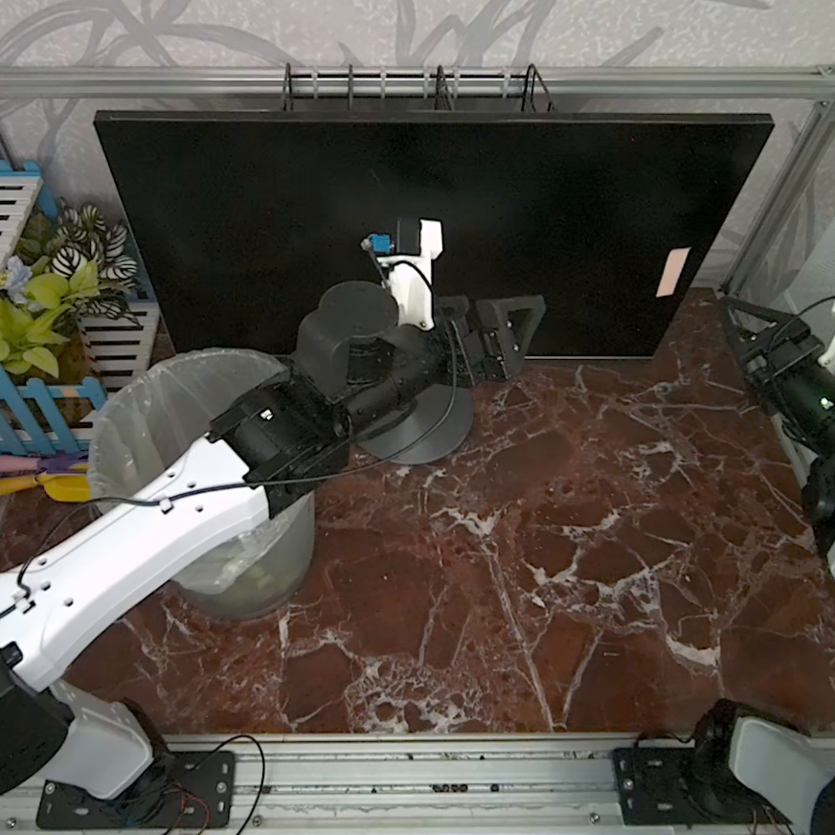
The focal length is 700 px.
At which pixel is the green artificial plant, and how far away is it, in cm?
(65, 254), 86.9 cm
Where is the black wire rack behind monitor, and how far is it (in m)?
(301, 84), 0.958 m
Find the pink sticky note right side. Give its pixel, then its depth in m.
(667, 285), 0.796 m
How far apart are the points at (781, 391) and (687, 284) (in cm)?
17.3
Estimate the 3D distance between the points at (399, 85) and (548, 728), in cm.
81.3
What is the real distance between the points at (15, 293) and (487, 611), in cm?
69.8
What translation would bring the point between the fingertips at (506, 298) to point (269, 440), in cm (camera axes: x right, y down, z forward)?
-19.6, 11.1, -14.3
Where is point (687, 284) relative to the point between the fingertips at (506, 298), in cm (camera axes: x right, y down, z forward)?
23.4, -2.5, 15.1
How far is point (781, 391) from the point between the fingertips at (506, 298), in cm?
28.0
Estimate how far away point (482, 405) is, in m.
1.078
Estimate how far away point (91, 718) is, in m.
0.548
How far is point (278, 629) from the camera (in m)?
0.865
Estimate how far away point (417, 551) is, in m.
0.927
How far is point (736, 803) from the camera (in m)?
0.686
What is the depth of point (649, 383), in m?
1.107
